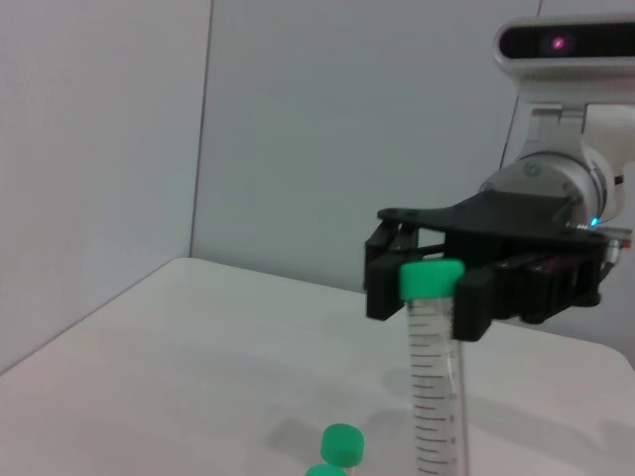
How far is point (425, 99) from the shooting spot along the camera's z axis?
739mm

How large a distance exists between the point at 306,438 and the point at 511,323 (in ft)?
1.323

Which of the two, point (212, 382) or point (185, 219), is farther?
point (185, 219)

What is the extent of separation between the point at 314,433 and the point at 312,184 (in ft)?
1.256

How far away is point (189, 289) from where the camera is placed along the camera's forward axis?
72.0cm

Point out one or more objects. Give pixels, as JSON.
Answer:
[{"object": "tube", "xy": [436, 377]}]

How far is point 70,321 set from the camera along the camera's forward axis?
0.587 metres

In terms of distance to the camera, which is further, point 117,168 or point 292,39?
point 292,39

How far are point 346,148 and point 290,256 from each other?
0.168 metres

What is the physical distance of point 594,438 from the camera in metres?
0.551

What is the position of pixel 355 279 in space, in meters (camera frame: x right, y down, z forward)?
(0.060, 0.052, 0.819)

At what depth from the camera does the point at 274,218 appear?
81.7 cm

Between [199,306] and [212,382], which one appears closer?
[212,382]

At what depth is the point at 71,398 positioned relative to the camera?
18.83 inches

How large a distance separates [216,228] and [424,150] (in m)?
0.299

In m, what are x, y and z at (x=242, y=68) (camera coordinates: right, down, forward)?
(-0.087, -0.219, 0.771)

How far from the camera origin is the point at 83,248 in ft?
1.907

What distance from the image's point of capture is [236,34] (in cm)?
76.1
